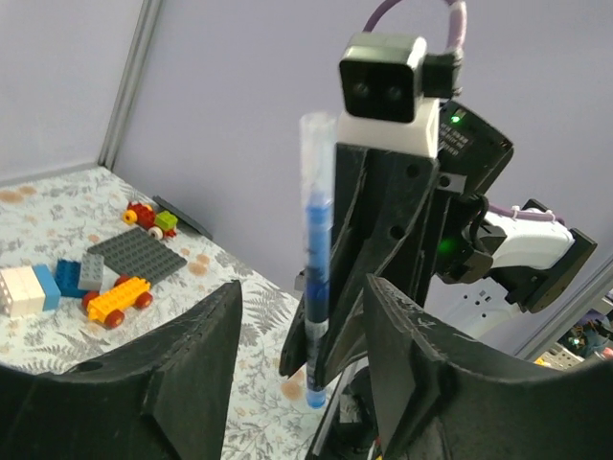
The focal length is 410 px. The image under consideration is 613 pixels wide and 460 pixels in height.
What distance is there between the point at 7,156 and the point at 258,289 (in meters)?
0.534

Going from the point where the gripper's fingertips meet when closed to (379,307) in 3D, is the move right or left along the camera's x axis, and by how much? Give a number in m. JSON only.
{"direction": "right", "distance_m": 0.021}

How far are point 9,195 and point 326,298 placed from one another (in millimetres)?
802

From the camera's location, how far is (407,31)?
2.404 ft

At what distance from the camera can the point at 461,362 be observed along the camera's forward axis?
0.071m

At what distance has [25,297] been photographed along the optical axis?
54.9 centimetres

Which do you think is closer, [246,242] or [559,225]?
[559,225]

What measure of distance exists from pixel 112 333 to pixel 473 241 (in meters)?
0.521

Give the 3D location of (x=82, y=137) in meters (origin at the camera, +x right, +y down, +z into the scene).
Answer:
(-0.495, -0.204, 0.910)

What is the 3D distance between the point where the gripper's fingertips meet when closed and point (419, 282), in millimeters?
107

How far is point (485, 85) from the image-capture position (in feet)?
2.350

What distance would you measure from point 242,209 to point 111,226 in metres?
0.277

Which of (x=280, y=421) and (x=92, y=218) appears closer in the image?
(x=280, y=421)

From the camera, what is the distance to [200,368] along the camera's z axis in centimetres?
9.0

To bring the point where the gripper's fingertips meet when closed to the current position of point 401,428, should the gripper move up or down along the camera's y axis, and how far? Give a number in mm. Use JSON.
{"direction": "down", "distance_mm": 20}

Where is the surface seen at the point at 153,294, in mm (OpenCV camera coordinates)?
(-263, 112, 707)

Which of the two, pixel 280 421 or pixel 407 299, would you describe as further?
pixel 280 421

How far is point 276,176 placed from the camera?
2.936 feet

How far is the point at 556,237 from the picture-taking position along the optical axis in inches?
17.95

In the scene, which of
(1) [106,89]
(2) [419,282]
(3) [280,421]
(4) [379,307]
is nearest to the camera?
(4) [379,307]

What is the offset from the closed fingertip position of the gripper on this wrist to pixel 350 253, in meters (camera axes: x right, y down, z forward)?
(0.023, -0.009, 0.058)

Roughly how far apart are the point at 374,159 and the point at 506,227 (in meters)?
0.234

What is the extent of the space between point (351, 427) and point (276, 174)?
52.3 centimetres

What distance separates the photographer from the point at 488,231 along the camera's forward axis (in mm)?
360

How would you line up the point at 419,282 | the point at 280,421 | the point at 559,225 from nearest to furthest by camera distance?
the point at 419,282
the point at 559,225
the point at 280,421

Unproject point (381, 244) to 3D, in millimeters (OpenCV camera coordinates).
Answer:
(36, 7, 200)

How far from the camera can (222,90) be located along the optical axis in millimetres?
877
